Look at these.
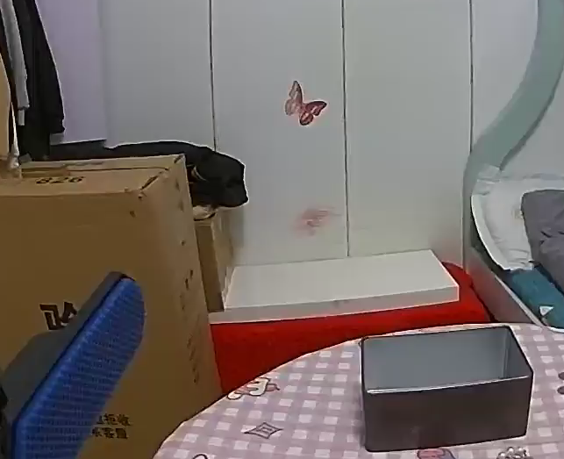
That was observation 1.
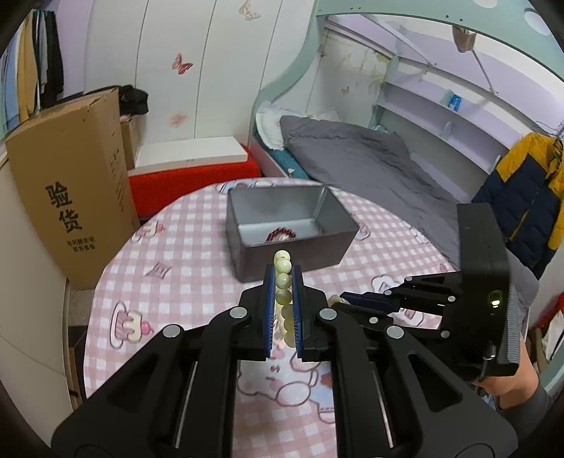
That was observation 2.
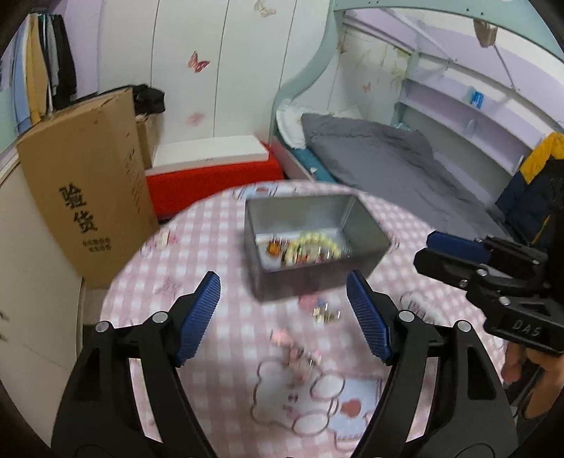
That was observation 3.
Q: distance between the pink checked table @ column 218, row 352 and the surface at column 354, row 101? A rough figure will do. 171 cm
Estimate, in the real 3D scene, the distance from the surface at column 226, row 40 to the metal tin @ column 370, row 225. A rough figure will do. 124 cm
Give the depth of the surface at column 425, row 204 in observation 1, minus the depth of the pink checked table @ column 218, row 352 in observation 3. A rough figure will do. 149 cm
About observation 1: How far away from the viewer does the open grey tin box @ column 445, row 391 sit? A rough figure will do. 41 cm
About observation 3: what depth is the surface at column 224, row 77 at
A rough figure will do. 103 cm
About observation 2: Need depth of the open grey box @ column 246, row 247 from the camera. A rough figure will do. 20 cm
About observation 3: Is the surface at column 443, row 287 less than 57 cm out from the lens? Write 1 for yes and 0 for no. 1
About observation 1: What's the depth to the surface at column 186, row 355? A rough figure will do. 105 cm
